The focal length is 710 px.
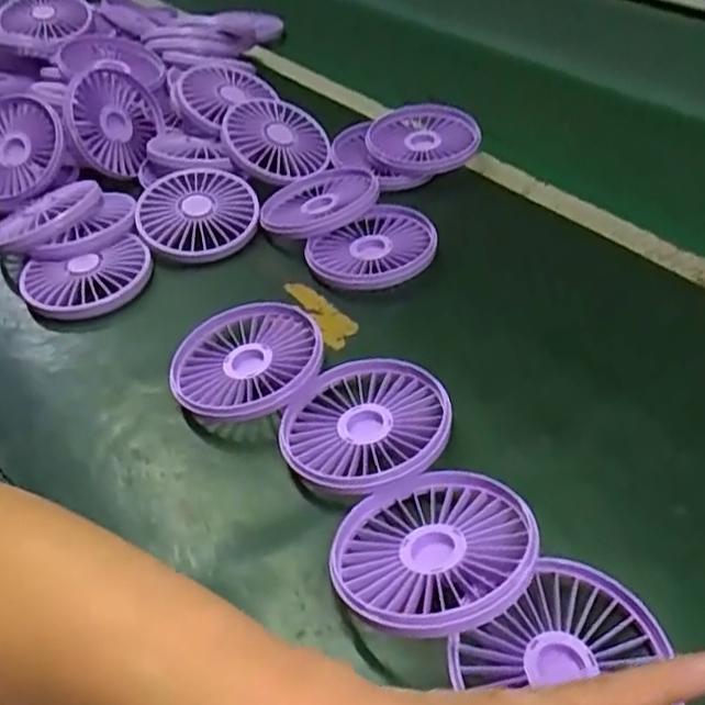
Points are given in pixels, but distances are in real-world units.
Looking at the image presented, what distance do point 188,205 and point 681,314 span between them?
0.35 metres

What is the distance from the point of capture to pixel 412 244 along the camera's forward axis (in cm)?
48.7

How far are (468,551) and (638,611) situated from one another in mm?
75

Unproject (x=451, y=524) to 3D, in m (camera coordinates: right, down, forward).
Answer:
(0.045, 0.077, 0.320)

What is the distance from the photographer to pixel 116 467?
0.38m

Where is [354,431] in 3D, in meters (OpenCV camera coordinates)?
(0.001, 0.042, 0.379)

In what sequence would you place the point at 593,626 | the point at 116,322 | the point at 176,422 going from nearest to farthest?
the point at 593,626, the point at 176,422, the point at 116,322

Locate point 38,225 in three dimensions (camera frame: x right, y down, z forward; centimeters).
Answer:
(-21.4, -8.7, 48.7)

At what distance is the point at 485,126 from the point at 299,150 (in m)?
0.26

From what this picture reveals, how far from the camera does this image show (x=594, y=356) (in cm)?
48.8

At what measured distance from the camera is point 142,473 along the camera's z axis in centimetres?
37.8

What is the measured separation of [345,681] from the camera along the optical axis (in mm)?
215

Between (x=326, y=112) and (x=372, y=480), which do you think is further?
(x=326, y=112)

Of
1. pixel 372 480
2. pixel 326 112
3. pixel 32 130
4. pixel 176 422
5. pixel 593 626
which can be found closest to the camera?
pixel 593 626

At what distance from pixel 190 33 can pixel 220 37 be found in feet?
0.13

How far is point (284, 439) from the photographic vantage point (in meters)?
0.38

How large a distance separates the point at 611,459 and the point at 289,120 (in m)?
0.39

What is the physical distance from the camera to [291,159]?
1.986ft

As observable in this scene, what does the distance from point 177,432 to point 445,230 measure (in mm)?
279

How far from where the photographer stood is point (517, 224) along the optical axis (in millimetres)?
545

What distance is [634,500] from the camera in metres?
0.34

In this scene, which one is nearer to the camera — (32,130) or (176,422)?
(176,422)

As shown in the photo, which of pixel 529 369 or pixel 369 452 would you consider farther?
pixel 529 369
